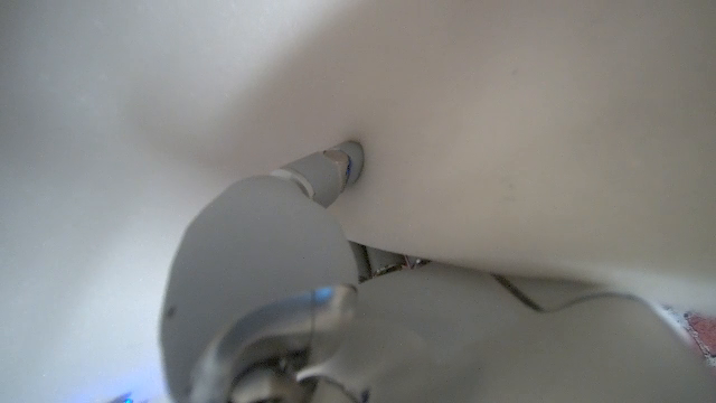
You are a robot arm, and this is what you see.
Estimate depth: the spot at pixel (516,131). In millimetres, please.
Approximately 107 mm.

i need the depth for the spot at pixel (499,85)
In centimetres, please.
Maybe 10.9 cm.

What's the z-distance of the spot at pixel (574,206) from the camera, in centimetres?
Looks like 10.1 cm.

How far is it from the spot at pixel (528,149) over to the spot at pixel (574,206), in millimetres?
~28 mm

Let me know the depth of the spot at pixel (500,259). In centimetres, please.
11.6 cm or so.

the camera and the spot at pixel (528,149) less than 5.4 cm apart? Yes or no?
No.

